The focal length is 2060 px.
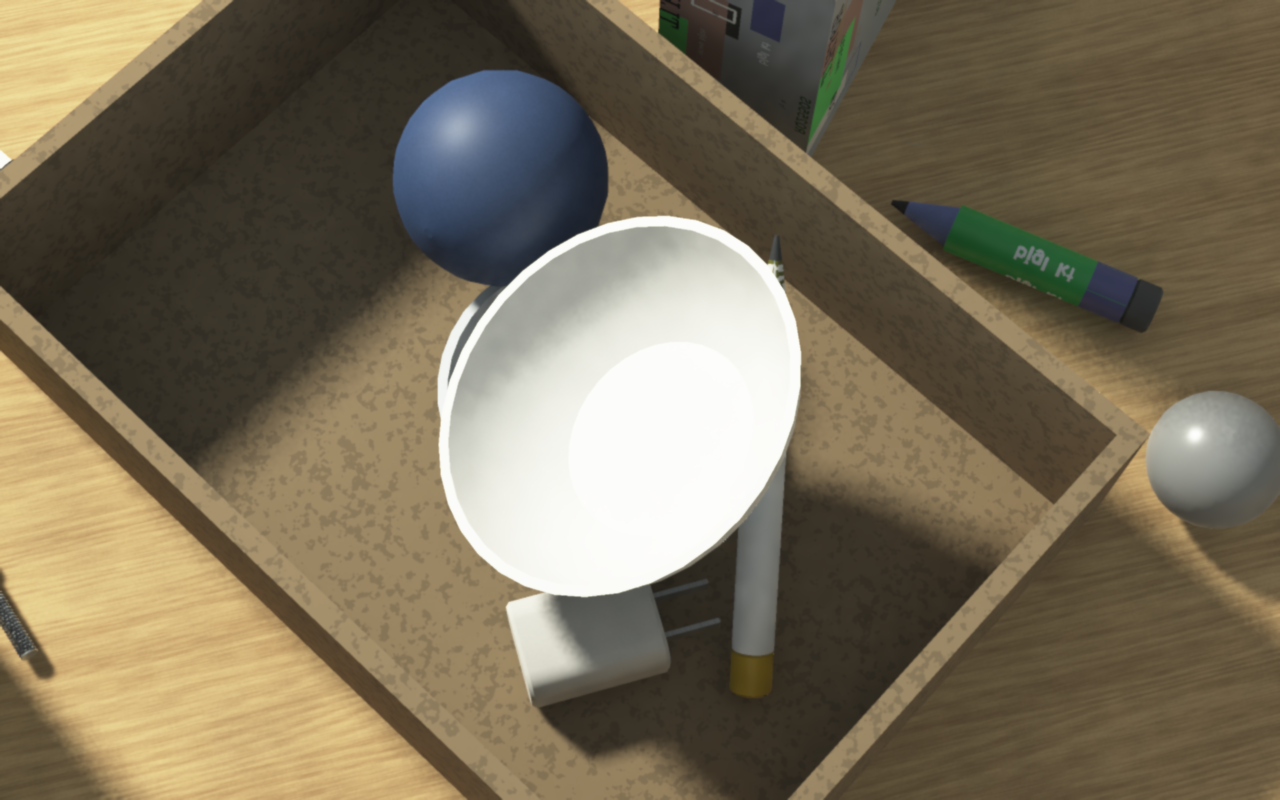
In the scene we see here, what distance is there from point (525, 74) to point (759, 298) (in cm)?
10.8

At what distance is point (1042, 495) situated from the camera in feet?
2.15

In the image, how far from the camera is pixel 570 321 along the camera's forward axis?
2.038 ft

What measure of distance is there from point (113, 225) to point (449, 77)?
12.4 centimetres

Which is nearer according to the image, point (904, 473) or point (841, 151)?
point (904, 473)

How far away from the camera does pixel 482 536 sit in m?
0.59

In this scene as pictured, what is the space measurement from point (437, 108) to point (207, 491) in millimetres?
135

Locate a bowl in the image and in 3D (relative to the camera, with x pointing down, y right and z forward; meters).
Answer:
[621,407], at (0.002, -0.006, 0.615)

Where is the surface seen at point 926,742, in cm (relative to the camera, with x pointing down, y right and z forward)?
(10.5, 8.7, 62.8)

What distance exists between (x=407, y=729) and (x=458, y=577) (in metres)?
0.06

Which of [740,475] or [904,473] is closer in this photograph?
[740,475]

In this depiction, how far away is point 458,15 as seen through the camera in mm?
714

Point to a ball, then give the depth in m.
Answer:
(1215, 459), 0.620 m

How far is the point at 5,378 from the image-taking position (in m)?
0.67

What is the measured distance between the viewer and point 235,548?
1.898 feet

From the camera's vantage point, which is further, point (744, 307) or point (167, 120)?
point (167, 120)

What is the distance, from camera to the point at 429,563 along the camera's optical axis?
2.109 ft

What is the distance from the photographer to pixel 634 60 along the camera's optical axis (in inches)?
25.21

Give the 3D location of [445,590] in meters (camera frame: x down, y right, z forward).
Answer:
(0.059, -0.060, 0.640)
